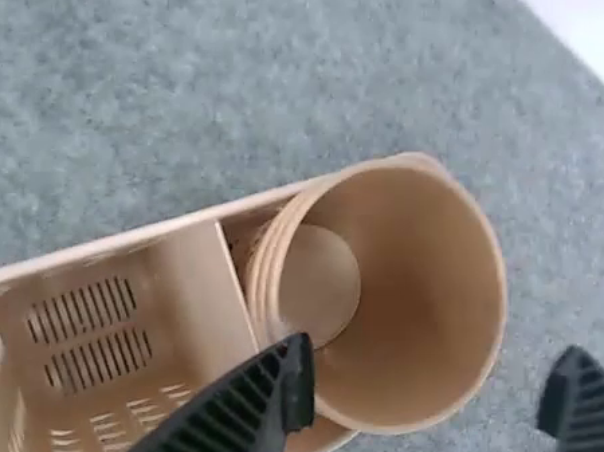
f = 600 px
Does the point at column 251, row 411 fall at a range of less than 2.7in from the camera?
no
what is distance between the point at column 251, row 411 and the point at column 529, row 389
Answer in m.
About 0.356m, straight-line.
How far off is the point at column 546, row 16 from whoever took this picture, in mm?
440mm.
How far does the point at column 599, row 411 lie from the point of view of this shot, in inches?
About 3.8in.
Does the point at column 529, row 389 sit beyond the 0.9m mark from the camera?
no
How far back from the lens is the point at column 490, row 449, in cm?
It's roughly 38.9cm from the lens.
